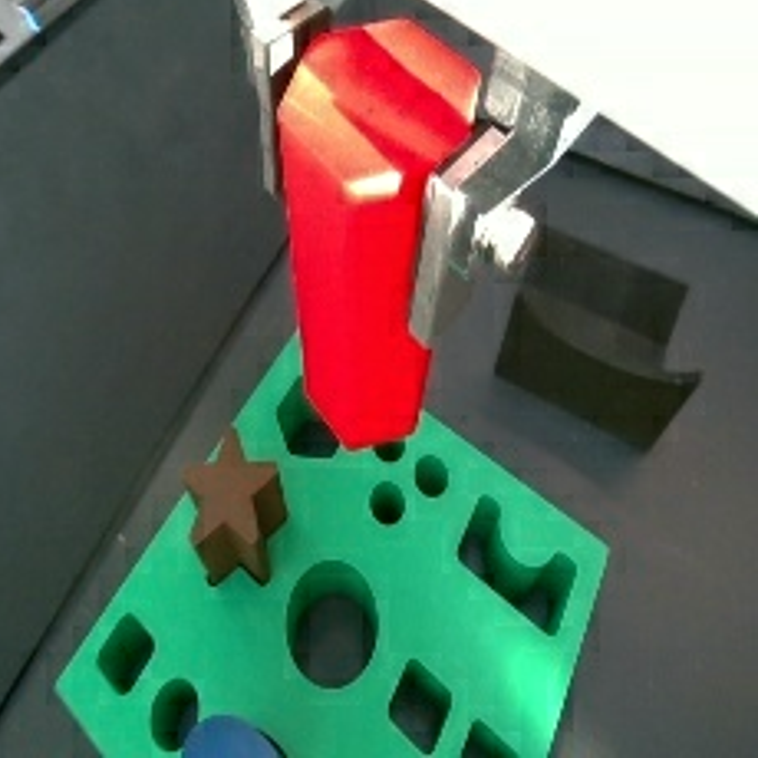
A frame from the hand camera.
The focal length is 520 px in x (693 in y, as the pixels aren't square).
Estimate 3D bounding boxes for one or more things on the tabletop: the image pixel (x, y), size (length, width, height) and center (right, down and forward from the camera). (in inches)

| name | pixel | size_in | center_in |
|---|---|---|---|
| black arch-shaped block | [588, 331] | [4.7, 4.2, 2.6] | [6.6, -1.7, 16.4] |

